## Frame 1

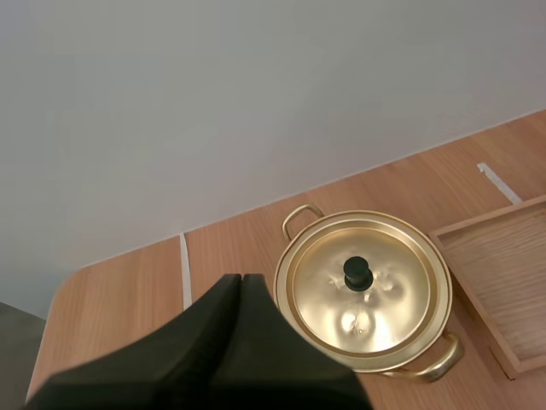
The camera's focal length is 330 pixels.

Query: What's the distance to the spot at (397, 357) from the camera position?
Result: 27.7 cm.
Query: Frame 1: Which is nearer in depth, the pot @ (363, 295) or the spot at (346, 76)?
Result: The pot @ (363, 295).
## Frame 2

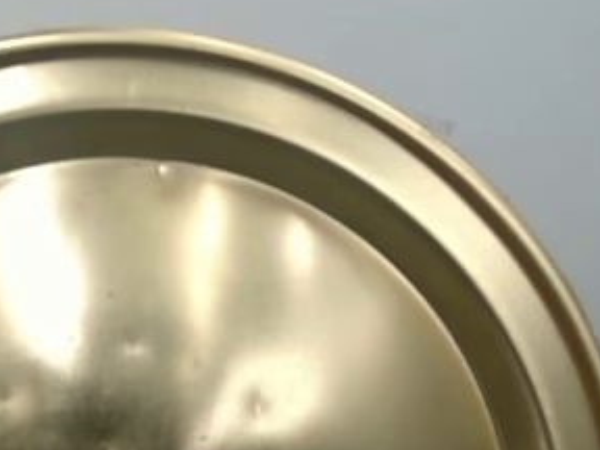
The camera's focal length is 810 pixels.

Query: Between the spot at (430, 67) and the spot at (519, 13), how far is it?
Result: 3.7 cm.
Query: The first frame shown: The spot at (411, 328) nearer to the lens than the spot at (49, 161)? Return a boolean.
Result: True
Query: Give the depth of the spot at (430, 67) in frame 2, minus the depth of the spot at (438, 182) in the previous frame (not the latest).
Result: -15.7 cm.
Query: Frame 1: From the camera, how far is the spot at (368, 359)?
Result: 28.3 cm.
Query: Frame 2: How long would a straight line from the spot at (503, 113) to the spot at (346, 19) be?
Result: 6.8 cm.
